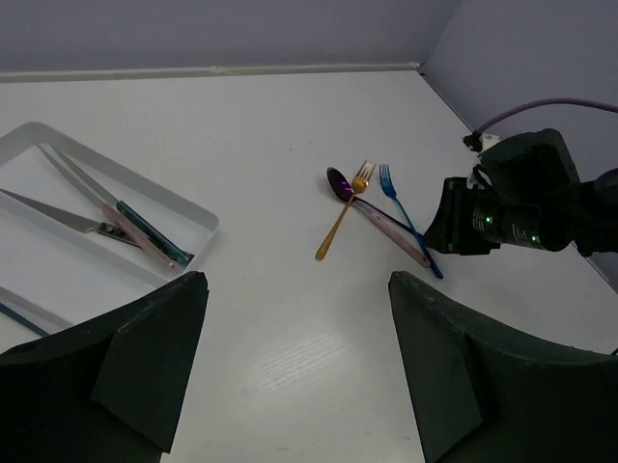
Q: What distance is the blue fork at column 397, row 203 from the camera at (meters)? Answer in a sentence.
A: In this image, the depth of the blue fork at column 397, row 203 is roughly 0.620 metres.
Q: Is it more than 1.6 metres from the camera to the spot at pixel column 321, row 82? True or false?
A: False
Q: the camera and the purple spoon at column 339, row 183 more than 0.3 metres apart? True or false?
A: True
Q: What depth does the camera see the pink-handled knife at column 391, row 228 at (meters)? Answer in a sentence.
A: From the lens, the pink-handled knife at column 391, row 228 is about 0.577 metres away.
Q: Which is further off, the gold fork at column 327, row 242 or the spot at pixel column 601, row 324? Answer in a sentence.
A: Checking the gold fork at column 327, row 242 against the spot at pixel column 601, row 324, the farther from the camera turns out to be the spot at pixel column 601, row 324.
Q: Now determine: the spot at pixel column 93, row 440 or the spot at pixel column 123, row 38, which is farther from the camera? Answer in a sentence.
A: Between the spot at pixel column 123, row 38 and the spot at pixel column 93, row 440, the one that lies farther from the camera is the spot at pixel column 123, row 38.
